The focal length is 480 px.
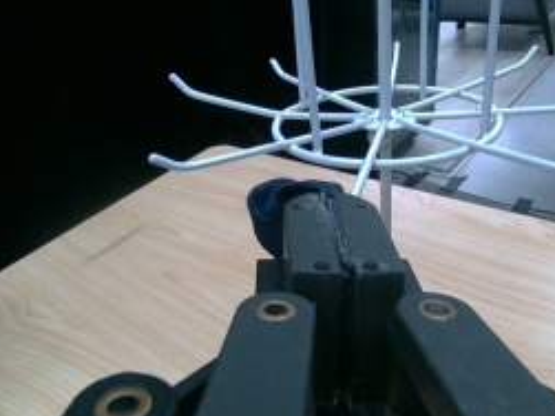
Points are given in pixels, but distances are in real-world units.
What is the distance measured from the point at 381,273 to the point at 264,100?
148.1cm

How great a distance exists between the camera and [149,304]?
432mm

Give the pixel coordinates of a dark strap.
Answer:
(266, 211)

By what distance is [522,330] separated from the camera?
354 millimetres

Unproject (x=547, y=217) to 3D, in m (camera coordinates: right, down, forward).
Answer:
(0.855, 0.031, 1.497)

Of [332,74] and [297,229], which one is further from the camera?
[332,74]

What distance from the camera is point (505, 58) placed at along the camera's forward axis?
8.987 ft

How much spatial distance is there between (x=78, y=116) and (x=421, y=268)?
0.92 metres

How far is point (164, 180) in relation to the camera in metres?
0.63

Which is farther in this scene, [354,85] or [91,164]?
[354,85]

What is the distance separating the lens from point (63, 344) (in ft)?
1.32

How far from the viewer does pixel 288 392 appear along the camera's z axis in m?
0.05

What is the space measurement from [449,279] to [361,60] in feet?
3.78

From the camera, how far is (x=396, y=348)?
0.237 ft

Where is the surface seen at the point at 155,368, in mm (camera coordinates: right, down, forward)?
(-93, 123, 370)

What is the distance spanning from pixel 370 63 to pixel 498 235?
3.616ft

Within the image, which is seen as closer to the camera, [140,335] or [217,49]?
[140,335]

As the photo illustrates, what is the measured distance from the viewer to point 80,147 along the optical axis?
1.11m
